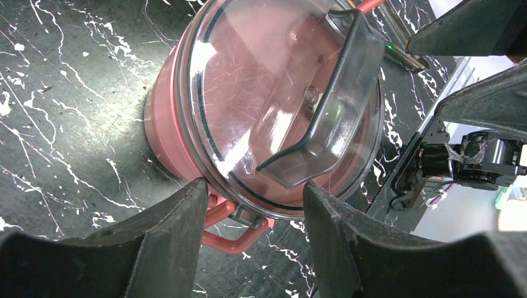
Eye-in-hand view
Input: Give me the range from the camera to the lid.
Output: 147 mm
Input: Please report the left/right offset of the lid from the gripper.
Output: Right: 14 mm
